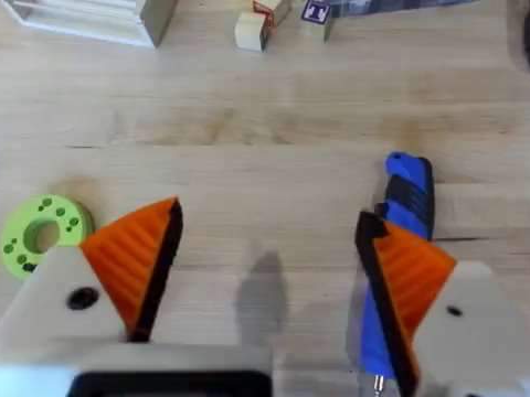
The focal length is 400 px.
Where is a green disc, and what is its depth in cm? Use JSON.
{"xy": [50, 208], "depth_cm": 41.1}
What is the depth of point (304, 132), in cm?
43.9
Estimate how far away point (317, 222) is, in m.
0.407
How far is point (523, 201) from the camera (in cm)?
39.9
